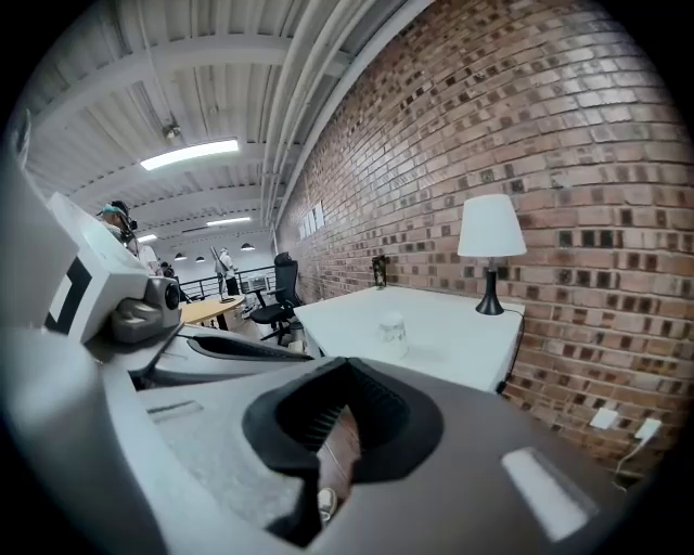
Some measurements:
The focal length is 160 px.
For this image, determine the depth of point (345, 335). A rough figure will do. ~485 mm
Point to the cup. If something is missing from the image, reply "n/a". (392, 334)
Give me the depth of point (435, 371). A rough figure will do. ~277 mm
